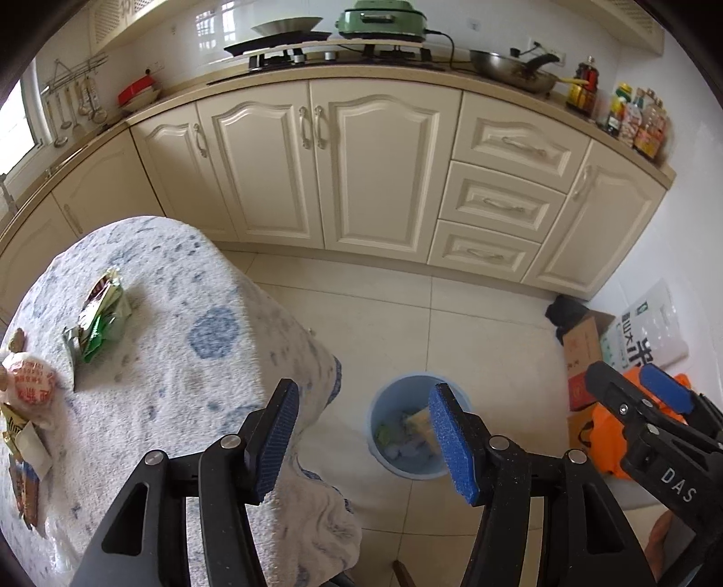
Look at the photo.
Input: What is the depth value of the surface at (378, 270)? Don't use digits.
Output: forty-five inches
Input: What is the depth value of the surface at (437, 492)? Don't use digits.
Output: twenty-seven inches
Input: What is the depth value of the surface at (417, 81)? Don't use digits.
Output: twenty inches
Input: What is the depth value of the surface at (479, 300)? Don't use digits.
Output: forty-three inches
